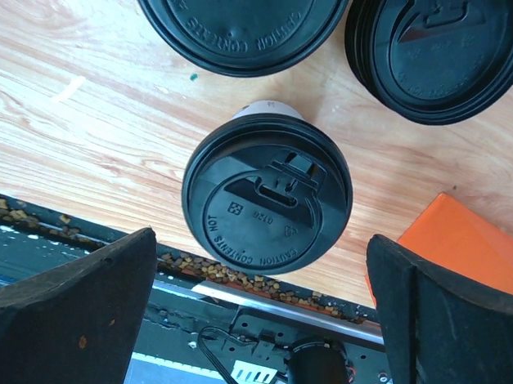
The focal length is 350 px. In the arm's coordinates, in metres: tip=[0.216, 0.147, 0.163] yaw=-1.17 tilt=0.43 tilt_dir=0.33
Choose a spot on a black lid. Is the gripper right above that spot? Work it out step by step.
Black lid: at (267, 188)
Spot straight below the gripper: (261, 206)
Gap right in the picture ≈ 0.002 m
Gap up in the picture ≈ 0.011 m
Picture right, in the arm's axes = (cos(yaw), sin(yaw)) = (cos(-1.17), sin(-1.17)) = (0.390, -0.921)
Picture up, in the arm's axes = (-sin(yaw), cos(yaw)) = (0.921, 0.390)
Move = gap right × picture right + gap up × picture up = 0.002 × (0.390, -0.921) + 0.011 × (0.921, 0.390) = (0.011, 0.002) m
Goal = tip + move = (0.216, 0.147) + (0.011, 0.002) = (0.227, 0.149) m
Distance to move = √(0.011² + 0.002²) = 0.011 m
Lined up (within 0.02 m)? 0.011 < 0.02, so yes
